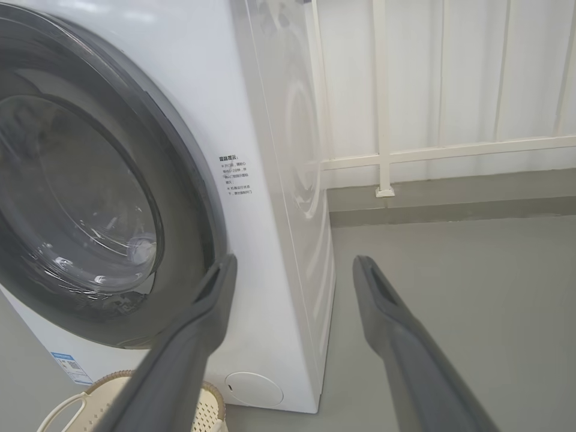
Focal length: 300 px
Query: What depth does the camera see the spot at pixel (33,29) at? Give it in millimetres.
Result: 276 millimetres
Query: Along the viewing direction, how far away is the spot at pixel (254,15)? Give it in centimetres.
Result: 33.9 centimetres
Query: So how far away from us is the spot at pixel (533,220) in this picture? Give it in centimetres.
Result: 104.1 centimetres
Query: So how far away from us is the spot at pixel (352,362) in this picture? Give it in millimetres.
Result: 637 millimetres
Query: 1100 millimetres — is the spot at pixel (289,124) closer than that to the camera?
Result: yes
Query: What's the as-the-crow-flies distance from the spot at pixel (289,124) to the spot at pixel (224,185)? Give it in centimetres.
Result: 16.7 centimetres
